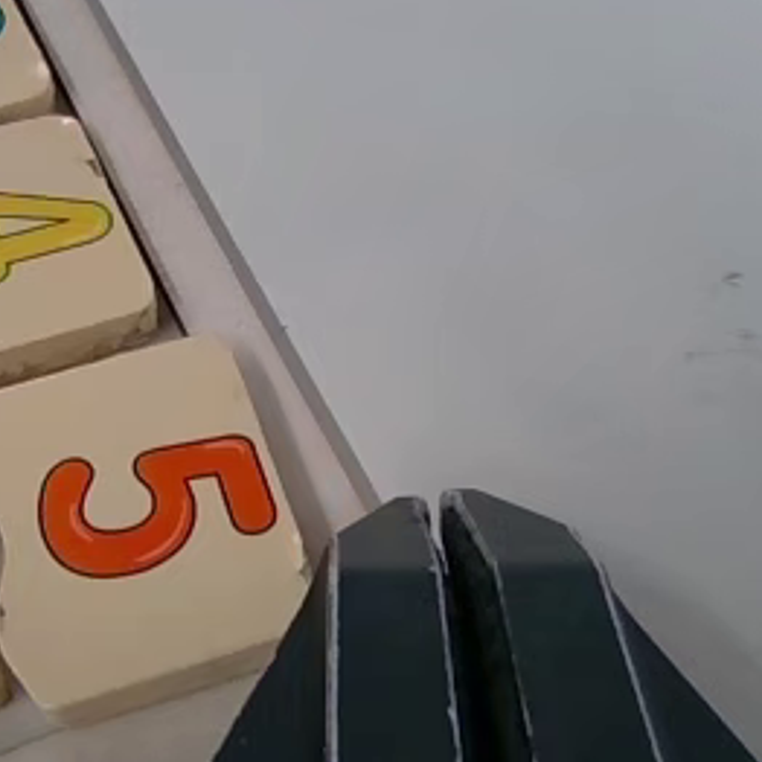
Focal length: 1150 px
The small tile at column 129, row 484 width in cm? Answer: 2.7cm
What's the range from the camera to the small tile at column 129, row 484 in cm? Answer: 11.1cm
